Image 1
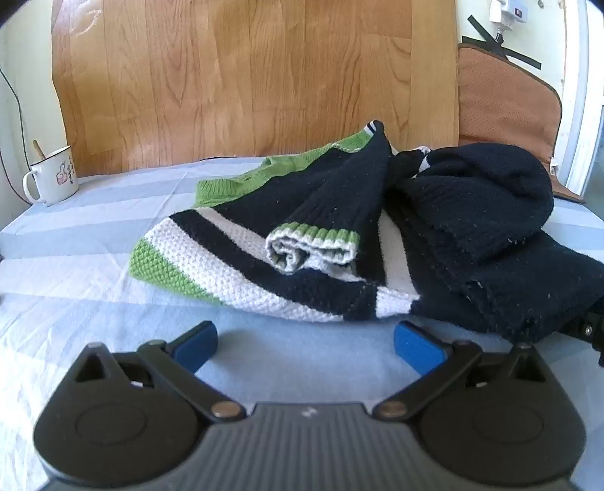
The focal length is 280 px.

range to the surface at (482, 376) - 7.8 cm.
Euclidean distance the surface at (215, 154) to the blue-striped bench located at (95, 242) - 27.3 cm.
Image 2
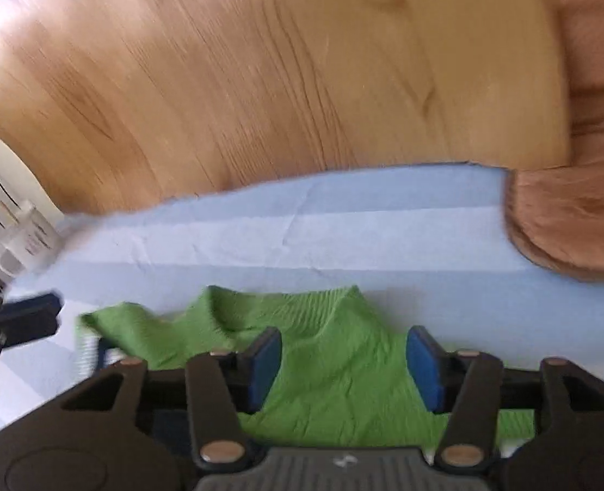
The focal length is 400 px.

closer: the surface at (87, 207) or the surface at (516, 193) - The surface at (516, 193).
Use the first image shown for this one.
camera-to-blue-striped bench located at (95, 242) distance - 23.3 cm.
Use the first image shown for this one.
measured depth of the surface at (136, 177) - 38.3 cm.
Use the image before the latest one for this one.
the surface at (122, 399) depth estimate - 5.3 cm.
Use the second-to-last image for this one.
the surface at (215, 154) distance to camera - 44.3 cm.
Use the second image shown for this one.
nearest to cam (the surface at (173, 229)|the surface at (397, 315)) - The surface at (397, 315).
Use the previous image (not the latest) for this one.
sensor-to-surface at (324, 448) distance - 4.6 cm.
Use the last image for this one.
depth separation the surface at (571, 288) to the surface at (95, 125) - 26.2 cm.
